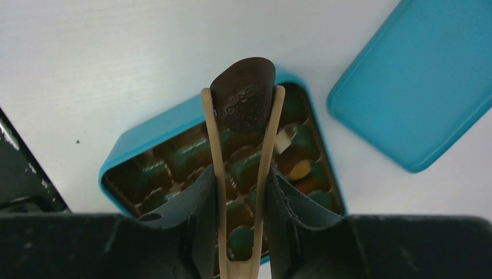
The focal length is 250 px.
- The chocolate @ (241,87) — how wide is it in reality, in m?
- roughly 0.027 metres
